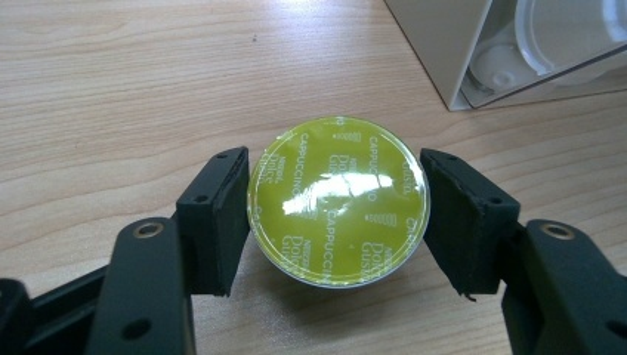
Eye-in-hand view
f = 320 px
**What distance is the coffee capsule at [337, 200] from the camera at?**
85 millimetres

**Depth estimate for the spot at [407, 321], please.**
113 millimetres

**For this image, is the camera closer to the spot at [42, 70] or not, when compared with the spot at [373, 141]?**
no

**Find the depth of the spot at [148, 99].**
158 millimetres

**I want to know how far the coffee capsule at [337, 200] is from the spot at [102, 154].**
115 millimetres

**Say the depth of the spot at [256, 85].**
167 millimetres

